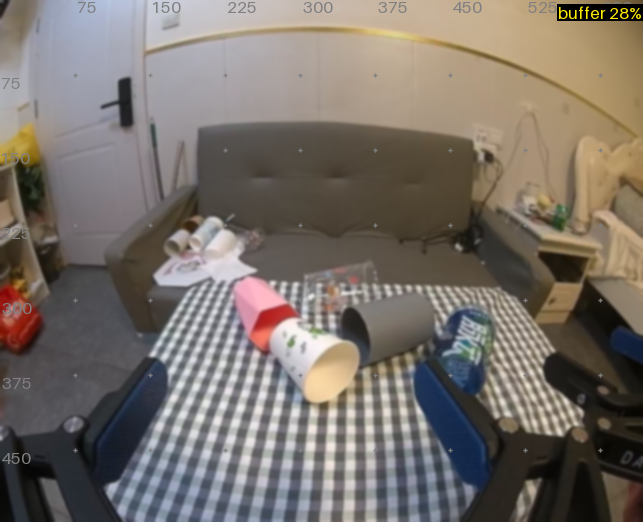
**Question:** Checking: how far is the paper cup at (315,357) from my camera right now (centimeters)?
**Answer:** 26.3

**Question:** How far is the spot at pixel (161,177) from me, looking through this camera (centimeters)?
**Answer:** 124.1

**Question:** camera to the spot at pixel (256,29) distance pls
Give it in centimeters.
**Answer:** 96.3

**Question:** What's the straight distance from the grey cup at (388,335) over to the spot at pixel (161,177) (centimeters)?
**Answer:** 133.0

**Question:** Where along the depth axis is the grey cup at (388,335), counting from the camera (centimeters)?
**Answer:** 31.5

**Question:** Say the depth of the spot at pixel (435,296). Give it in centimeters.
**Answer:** 46.9

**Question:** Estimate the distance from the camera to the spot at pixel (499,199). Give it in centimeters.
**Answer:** 128.1

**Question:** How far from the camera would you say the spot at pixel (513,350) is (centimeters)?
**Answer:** 35.7

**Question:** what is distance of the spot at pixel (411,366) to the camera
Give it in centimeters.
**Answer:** 33.8

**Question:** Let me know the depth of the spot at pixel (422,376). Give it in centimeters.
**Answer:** 10.2

